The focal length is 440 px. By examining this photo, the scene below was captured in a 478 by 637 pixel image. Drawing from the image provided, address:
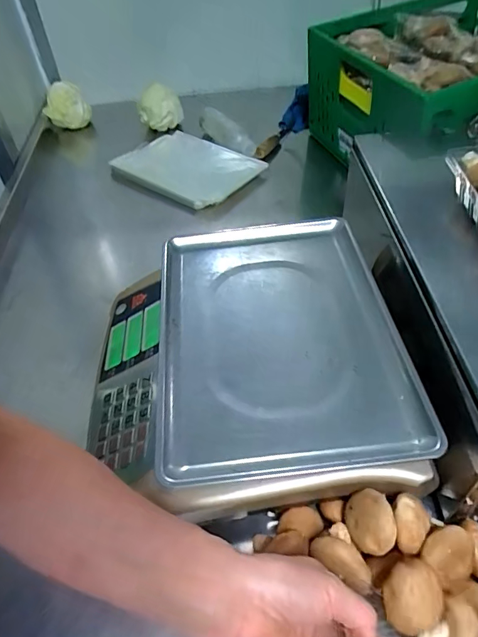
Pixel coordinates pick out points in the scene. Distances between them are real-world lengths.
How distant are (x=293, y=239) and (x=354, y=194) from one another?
369 millimetres

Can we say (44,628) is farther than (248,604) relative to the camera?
Yes

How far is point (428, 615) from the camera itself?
315mm

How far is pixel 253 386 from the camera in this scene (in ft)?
1.375

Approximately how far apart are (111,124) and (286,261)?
0.721 m

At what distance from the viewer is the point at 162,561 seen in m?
0.283

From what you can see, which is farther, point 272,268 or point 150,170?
point 150,170

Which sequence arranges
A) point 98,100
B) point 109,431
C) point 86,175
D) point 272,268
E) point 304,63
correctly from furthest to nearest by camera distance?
point 86,175 > point 98,100 > point 304,63 > point 272,268 > point 109,431

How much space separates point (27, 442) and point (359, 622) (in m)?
0.256

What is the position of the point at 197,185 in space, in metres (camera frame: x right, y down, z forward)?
(-0.073, -0.236, 0.781)

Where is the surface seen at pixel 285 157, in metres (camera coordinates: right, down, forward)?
(0.098, -0.336, 0.918)

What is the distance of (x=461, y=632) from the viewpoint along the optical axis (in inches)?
12.20

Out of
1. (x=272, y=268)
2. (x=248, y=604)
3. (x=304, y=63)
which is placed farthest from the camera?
(x=304, y=63)

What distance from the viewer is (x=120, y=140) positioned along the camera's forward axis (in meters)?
1.036

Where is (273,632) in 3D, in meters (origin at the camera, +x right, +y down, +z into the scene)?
(0.022, 0.202, 0.282)

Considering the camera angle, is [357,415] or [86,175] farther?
[86,175]

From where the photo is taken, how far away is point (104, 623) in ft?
1.251

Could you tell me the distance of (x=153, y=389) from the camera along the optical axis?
1.488 ft

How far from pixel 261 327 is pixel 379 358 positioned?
4.91 inches

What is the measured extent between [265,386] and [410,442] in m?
0.134

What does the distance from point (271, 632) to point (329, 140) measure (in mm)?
794

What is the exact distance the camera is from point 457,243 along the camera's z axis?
490 mm

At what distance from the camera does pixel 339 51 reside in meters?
0.671
